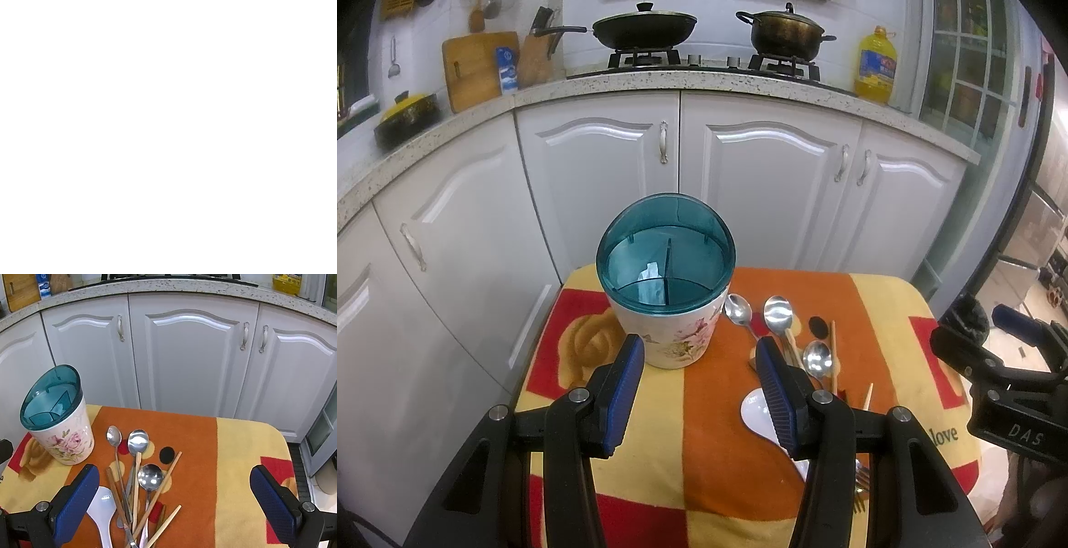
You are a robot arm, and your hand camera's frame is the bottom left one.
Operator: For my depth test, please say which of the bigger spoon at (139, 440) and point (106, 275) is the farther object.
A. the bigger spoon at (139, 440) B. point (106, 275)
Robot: B
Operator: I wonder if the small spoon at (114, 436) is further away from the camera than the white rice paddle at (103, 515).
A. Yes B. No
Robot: A
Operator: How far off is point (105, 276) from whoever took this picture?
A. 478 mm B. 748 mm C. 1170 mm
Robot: B
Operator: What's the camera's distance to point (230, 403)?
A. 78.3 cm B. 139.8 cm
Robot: A
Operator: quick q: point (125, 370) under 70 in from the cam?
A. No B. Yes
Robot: B
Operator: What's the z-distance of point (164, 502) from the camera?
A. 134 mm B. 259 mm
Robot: B
